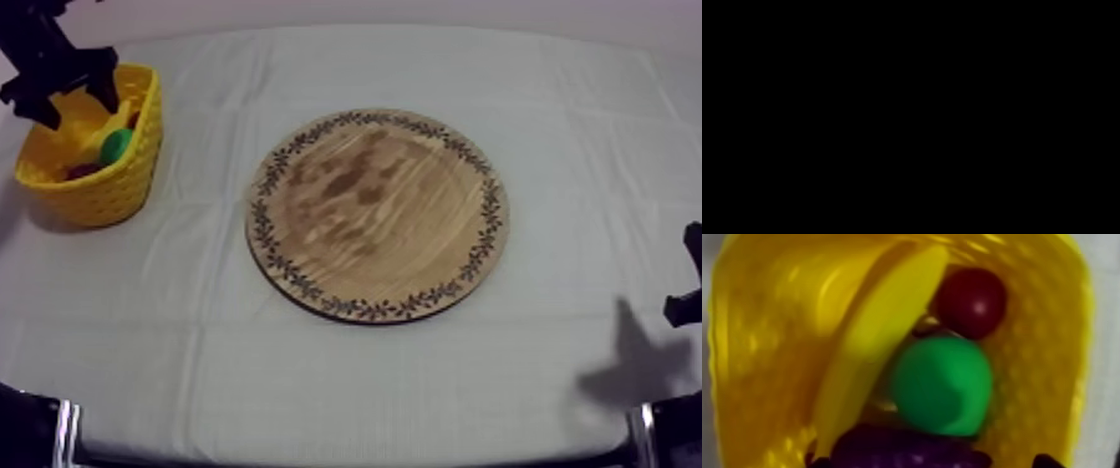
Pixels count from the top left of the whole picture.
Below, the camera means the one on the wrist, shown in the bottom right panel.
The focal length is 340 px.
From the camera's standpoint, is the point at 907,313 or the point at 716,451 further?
the point at 716,451

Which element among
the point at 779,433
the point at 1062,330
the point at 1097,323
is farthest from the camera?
the point at 1097,323

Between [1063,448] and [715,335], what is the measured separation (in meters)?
0.188

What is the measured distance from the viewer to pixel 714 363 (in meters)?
0.138

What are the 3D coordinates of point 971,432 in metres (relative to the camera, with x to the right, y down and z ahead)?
(0.043, 0.058, 0.231)

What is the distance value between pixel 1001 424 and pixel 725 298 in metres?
0.189

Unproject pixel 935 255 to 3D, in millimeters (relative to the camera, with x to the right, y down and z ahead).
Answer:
(16, -62, 213)

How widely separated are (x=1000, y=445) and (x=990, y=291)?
0.106 metres

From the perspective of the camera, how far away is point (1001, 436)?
0.222 meters

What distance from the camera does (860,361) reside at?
22.2cm

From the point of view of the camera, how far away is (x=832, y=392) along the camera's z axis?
0.223 metres

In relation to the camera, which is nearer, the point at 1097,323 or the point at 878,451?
the point at 878,451

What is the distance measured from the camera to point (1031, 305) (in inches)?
7.60

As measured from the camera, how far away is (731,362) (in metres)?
0.152

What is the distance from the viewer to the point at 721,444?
0.141 meters

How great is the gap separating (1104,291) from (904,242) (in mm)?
184

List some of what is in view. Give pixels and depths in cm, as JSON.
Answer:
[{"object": "green pear", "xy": [942, 387], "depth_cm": 20.7}, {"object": "yellow basket", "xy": [765, 371], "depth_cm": 18.2}, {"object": "banana", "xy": [873, 337], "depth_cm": 22.1}, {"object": "small red fruit", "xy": [972, 302], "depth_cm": 21.4}]

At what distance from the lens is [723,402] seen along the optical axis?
145 millimetres
